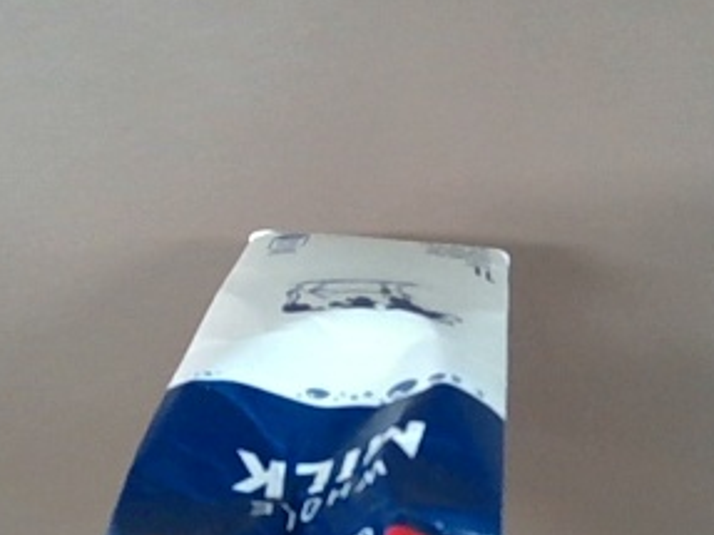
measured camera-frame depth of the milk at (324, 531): 5.4 inches.
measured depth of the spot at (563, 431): 13.6 inches.
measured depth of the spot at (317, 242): 11.3 inches.
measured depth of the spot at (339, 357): 7.1 inches.
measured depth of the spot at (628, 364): 13.3 inches.
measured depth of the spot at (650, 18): 12.5 inches.
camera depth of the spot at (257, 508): 5.7 inches.
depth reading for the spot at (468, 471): 5.7 inches.
